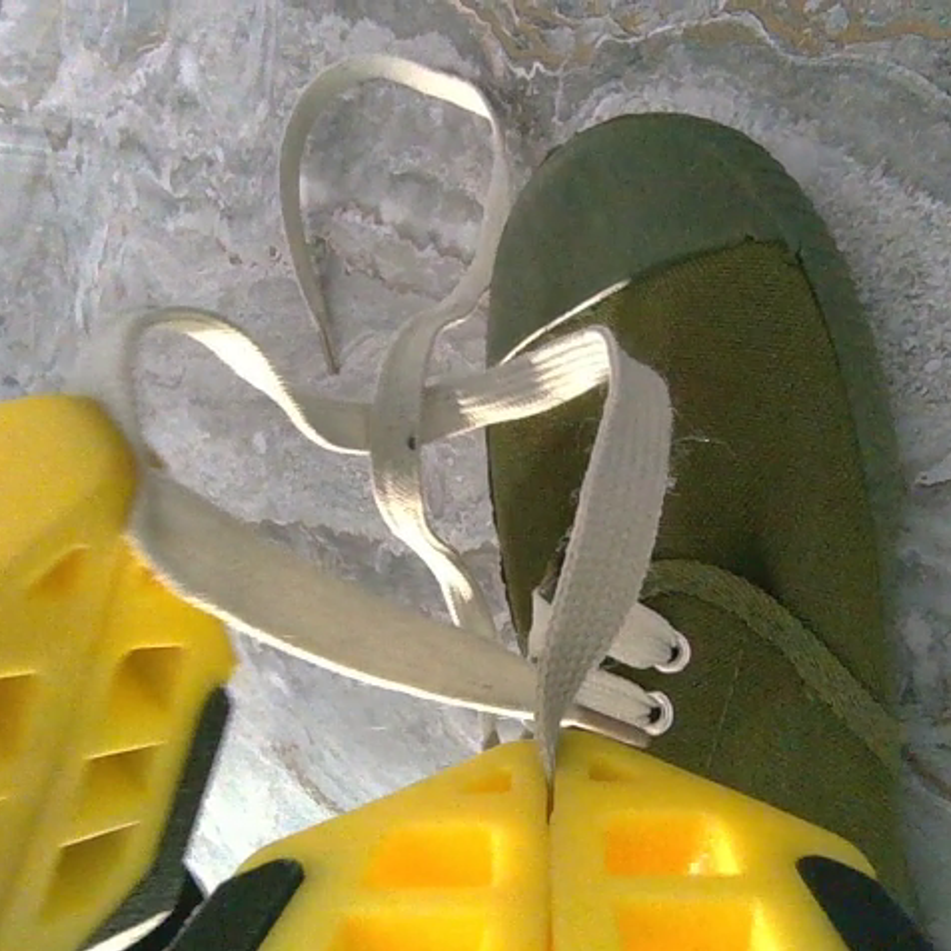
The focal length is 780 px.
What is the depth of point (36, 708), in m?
0.078
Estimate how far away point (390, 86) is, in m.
0.258
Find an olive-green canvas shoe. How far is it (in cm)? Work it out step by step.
Position in the image: (666, 210)
Edges: (592, 128), (905, 898)
Size in pixels = √((905 - 592)² + (898 - 128)²) = 831 px
Actual size ≈ 16.7 cm
Distance = focal length × actual size / size in pixels = 780 × 16.7 / 831 = 15.7 cm
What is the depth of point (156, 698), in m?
0.095
